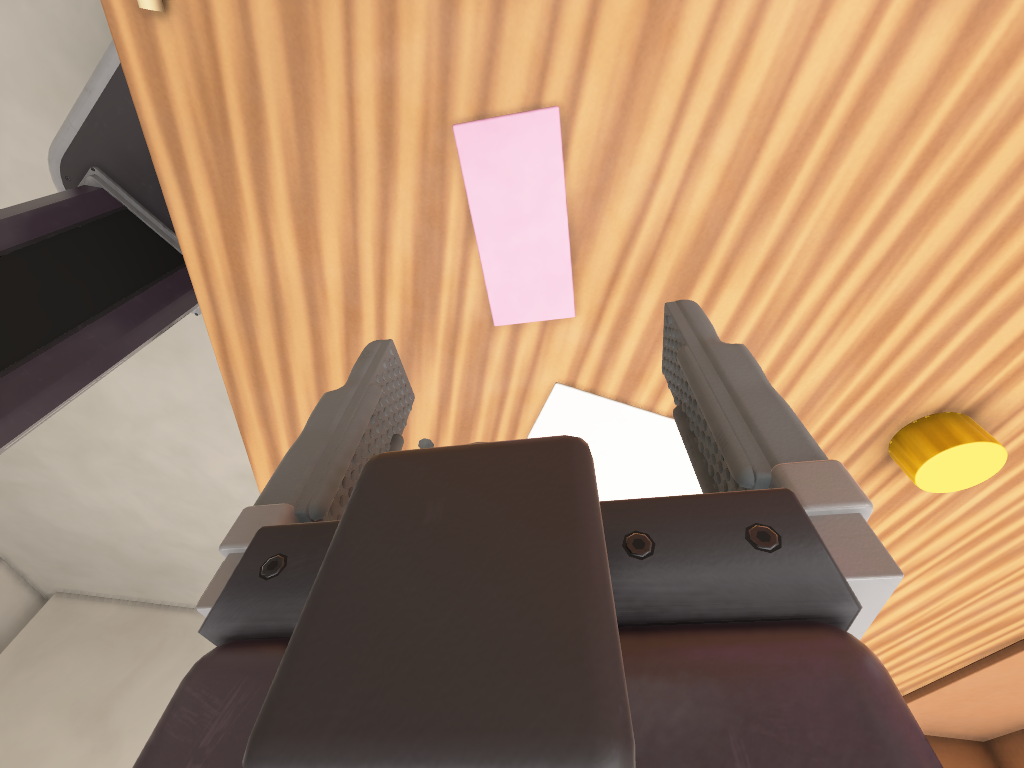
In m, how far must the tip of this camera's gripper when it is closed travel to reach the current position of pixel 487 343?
0.175

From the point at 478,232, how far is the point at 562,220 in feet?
0.176

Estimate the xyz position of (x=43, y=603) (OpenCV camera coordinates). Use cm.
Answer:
(-258.5, 121.1, 237.5)

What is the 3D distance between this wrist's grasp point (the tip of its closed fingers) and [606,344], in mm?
180

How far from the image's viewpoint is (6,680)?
2.007 m

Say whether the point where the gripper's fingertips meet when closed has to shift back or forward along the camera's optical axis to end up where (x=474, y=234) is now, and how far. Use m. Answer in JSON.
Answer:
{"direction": "forward", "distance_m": 0.121}

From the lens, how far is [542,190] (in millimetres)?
258

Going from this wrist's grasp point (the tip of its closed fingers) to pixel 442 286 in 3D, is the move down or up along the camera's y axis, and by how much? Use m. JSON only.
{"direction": "up", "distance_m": 0.057}

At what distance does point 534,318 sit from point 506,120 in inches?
4.89

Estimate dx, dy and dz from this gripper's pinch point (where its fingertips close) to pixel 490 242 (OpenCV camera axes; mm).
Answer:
(-20, -81, 121)

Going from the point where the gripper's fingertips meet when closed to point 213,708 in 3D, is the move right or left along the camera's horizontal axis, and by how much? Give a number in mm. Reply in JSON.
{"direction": "left", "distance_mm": 45}

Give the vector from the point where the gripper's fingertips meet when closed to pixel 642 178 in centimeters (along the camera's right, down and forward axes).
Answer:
(7.1, -11.0, 9.6)

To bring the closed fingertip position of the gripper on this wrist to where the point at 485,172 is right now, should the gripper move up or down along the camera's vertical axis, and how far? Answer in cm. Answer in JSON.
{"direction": "up", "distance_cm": 11.4}

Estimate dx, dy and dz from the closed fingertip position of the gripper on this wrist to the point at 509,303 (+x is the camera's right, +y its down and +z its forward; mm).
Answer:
(-8, -46, 147)

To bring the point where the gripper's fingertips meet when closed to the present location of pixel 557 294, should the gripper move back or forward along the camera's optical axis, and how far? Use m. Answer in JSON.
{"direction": "forward", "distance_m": 0.141}

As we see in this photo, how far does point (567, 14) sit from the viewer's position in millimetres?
211

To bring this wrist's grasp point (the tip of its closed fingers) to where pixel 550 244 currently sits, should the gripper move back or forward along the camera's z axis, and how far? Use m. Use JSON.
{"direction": "forward", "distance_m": 0.120}

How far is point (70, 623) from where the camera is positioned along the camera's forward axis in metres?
2.218

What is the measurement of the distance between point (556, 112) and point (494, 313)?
129 mm

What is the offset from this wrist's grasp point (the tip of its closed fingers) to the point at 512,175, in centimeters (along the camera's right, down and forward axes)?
(-0.6, -11.2, 9.6)
